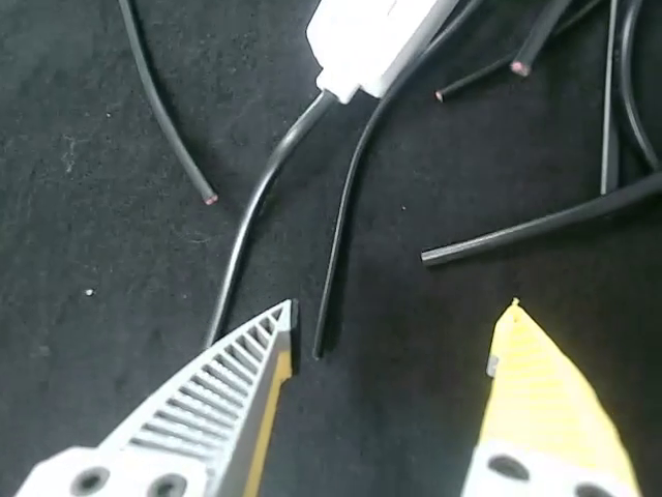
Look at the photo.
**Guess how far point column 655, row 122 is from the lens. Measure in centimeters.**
13

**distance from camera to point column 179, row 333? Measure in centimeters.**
15

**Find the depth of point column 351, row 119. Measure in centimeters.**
15

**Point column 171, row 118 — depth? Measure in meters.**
0.16

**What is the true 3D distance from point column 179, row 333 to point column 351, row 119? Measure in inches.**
3

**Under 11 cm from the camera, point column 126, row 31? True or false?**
False.

